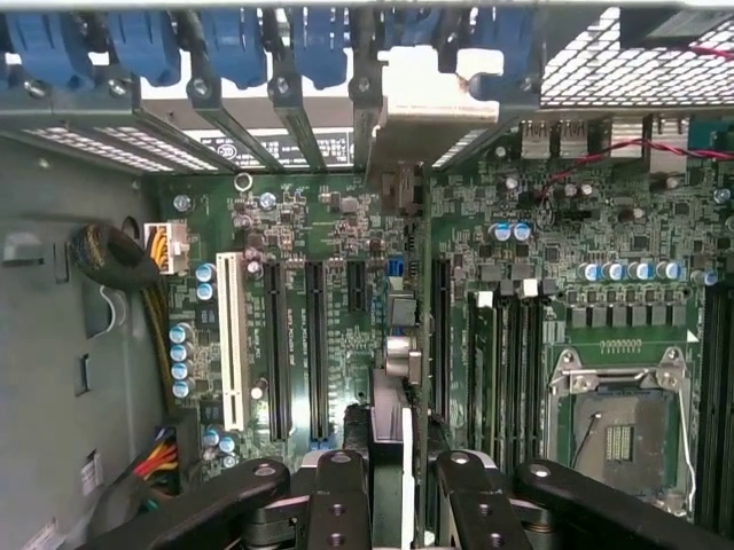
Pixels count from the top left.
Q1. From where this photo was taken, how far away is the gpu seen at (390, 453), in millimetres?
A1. 118 millimetres.

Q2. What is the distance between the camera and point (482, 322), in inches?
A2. 8.8 inches.

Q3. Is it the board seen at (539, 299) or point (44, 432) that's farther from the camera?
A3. The board seen at (539, 299).

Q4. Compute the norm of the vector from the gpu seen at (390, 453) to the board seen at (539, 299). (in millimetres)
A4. 130 millimetres.

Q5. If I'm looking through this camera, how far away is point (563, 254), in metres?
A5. 0.227 metres.

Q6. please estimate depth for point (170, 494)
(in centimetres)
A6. 20.5 centimetres.

